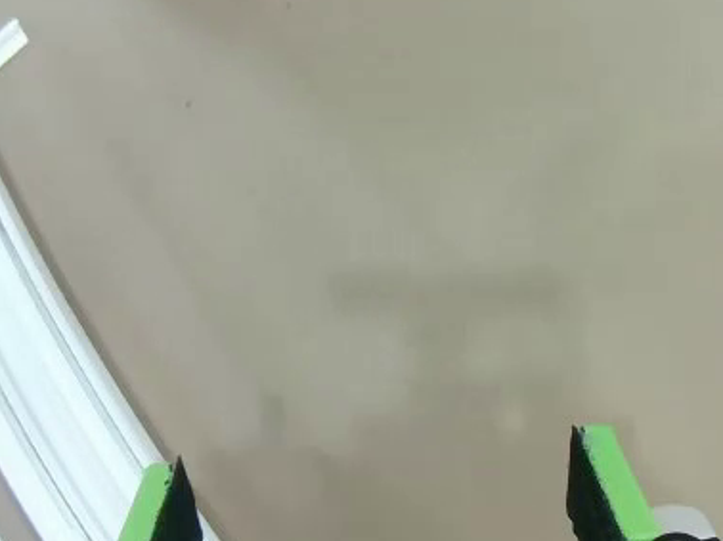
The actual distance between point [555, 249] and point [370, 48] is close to 104 mm.
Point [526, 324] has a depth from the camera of 241 mm.
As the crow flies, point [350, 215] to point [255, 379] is 70 mm.
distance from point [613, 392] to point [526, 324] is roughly 40 mm
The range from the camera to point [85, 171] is 272 mm.
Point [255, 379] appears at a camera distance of 253 mm.
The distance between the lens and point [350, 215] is 254 mm.
